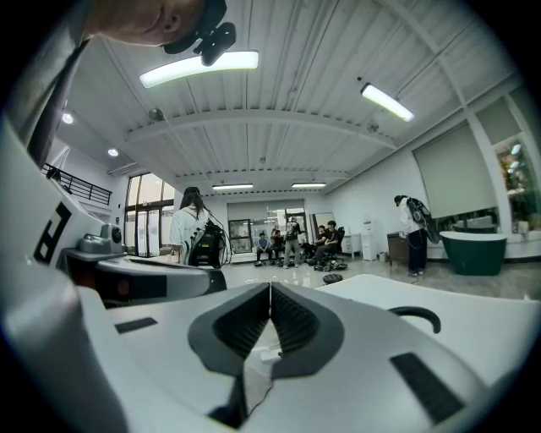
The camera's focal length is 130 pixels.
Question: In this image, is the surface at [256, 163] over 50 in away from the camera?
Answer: yes

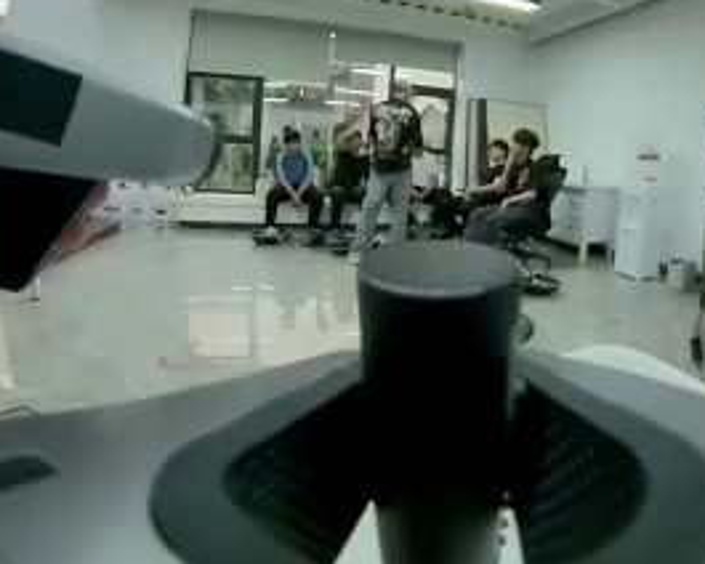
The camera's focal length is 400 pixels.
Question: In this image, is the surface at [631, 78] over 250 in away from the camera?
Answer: no

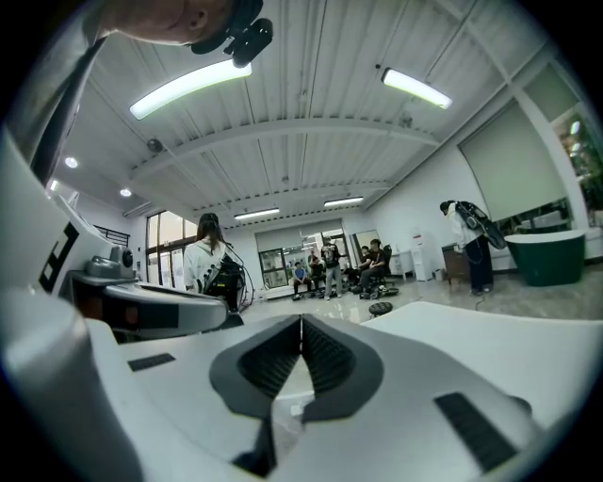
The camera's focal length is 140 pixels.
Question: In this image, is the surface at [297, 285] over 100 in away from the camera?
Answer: yes

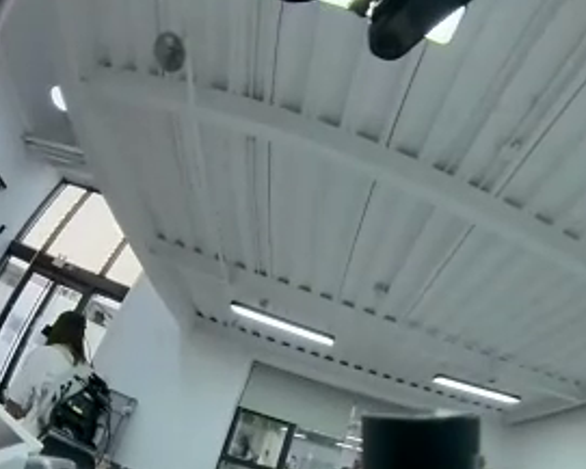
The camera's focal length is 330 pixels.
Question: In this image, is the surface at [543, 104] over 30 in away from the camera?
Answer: yes

